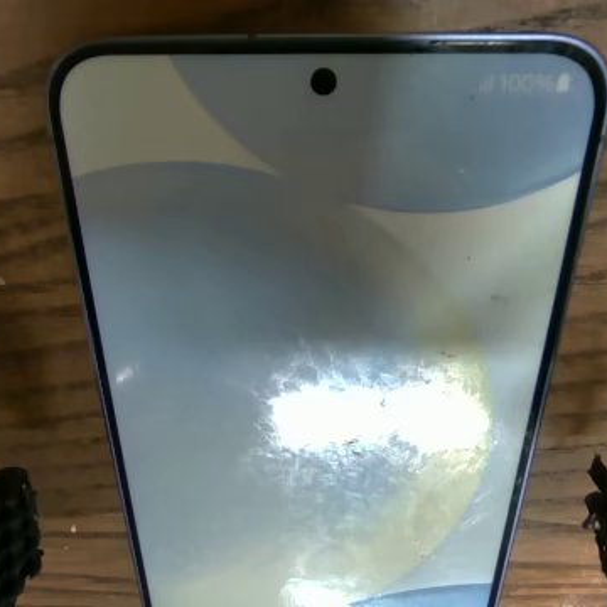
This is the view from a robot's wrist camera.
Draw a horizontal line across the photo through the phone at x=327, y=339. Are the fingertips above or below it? below
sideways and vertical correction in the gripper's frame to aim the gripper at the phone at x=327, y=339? right: 0.005 metres and up: 0.028 metres
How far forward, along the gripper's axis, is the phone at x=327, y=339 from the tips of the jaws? 0.006 metres
